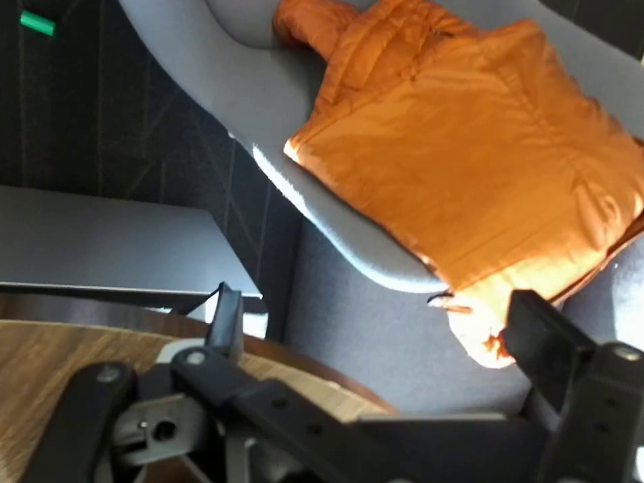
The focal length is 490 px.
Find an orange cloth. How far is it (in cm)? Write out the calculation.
Position in the image: (456, 138)
Endpoints: (362, 213), (544, 39)
Span in the image = sqrt((544 - 362)**2 + (213 - 39)**2) = 252 px
Real span ~ 28.6 cm
Depth = focal length * real span / span in the image = 490 * 28.6 / 252 = 55.6 cm
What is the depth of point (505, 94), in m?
0.545
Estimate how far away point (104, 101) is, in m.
1.149
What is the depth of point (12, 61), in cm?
106.8
